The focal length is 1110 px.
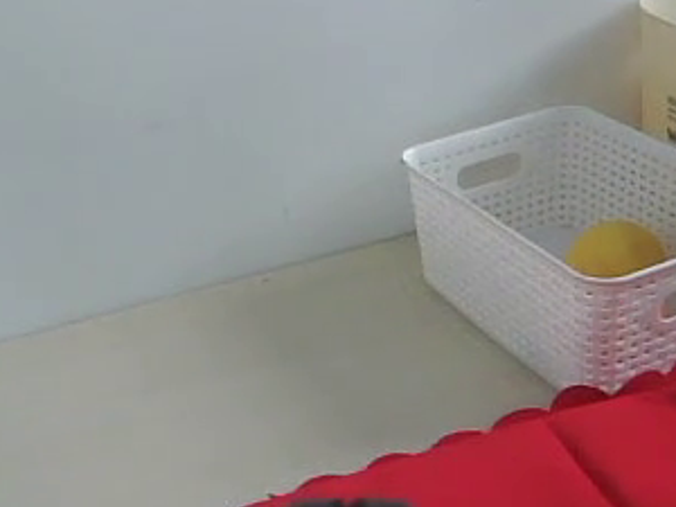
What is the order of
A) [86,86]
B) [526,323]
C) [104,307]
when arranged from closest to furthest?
[526,323], [86,86], [104,307]

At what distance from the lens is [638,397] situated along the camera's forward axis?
1.931 feet

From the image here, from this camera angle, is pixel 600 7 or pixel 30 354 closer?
pixel 30 354

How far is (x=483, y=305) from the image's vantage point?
675 mm

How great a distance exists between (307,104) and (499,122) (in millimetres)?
129

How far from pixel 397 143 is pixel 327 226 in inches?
2.99

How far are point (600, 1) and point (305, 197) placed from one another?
0.820 ft

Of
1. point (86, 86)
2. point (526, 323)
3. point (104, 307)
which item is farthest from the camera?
point (104, 307)

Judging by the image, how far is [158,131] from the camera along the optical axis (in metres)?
0.705

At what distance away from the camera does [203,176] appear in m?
0.730

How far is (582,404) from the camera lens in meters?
0.591

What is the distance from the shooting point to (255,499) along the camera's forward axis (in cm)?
56.5

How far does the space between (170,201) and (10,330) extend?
0.134m

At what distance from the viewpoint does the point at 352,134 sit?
75.8 centimetres

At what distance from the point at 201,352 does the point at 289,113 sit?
6.63 inches

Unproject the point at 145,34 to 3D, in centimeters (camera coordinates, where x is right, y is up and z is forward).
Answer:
(-11.6, 13.2, 67.6)

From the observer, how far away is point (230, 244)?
75.9 cm

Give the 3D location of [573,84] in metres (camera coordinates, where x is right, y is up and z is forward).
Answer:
(0.171, 0.122, 0.808)

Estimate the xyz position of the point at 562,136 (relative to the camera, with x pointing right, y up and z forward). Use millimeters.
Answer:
(155, 81, 767)

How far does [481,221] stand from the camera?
25.22 inches

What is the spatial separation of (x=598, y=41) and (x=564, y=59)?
29 millimetres

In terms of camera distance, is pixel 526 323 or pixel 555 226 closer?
pixel 526 323

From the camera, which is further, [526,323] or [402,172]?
[402,172]
